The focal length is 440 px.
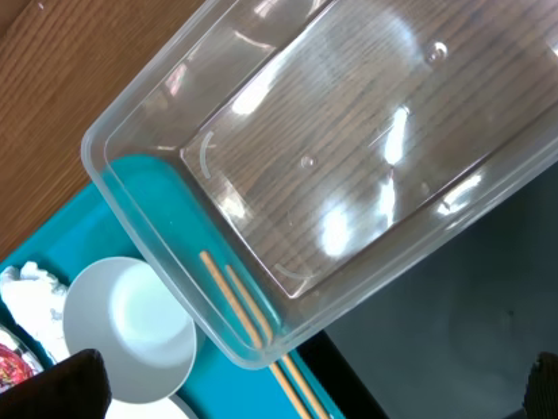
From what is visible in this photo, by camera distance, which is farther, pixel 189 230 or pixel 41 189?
pixel 41 189

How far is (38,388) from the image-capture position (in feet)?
0.25

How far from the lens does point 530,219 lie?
293 millimetres

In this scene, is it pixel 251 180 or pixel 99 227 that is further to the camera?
pixel 99 227

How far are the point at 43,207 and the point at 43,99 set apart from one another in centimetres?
9.9

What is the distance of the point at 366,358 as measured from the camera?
33.9 cm

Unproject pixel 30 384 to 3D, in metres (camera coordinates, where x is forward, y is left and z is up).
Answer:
(0.077, 0.042, -0.030)

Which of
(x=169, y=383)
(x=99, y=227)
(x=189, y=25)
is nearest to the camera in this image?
(x=189, y=25)

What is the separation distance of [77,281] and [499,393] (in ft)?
1.11

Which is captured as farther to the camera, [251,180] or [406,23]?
[251,180]

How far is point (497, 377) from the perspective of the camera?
309 mm

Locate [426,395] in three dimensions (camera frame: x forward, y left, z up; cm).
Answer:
(32.7, -11.4, -14.3)

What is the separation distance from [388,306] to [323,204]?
0.09 metres

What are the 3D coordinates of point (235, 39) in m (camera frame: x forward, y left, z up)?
(0.289, 0.027, 0.111)

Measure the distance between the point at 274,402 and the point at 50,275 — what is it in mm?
231

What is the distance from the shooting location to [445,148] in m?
0.31

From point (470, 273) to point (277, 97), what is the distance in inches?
7.75

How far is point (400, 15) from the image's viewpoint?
308 mm

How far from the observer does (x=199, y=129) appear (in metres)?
0.36

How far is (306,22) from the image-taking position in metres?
0.33

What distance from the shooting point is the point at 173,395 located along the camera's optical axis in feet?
1.27

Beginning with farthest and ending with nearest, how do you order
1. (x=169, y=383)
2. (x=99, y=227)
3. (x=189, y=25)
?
(x=99, y=227) > (x=169, y=383) > (x=189, y=25)
